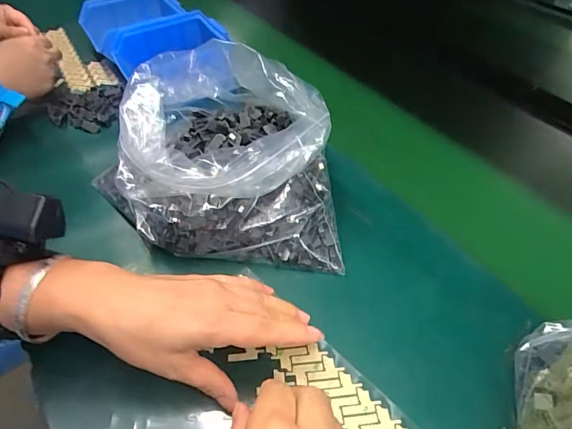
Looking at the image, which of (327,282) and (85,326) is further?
(327,282)

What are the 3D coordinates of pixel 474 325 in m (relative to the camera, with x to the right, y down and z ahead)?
(0.147, 0.086, 0.333)

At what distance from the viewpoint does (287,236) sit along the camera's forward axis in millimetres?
367

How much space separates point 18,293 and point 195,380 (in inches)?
4.96

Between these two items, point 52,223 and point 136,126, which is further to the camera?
point 136,126

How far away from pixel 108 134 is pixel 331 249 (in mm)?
312

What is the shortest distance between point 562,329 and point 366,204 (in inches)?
7.56

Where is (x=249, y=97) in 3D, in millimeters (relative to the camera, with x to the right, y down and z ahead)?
(-39, -126, 457)

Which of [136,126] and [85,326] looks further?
[136,126]

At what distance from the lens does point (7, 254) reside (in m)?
0.27

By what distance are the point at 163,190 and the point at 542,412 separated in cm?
30.4

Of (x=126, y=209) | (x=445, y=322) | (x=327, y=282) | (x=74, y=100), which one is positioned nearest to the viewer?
(x=445, y=322)

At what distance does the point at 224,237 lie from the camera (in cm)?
37.0

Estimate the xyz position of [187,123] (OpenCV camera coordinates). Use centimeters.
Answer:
(-9.6, -8.8, 41.6)

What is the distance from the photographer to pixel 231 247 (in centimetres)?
37.3

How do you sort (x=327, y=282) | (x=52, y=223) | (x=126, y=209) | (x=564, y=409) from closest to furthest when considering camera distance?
(x=564, y=409), (x=52, y=223), (x=327, y=282), (x=126, y=209)

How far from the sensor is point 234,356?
31.8cm

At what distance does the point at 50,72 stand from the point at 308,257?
393 mm

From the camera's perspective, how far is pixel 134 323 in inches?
10.23

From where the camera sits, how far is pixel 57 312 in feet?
0.86

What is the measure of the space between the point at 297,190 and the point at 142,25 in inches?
14.41

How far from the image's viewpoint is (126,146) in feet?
1.18

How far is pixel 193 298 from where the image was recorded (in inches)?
10.78
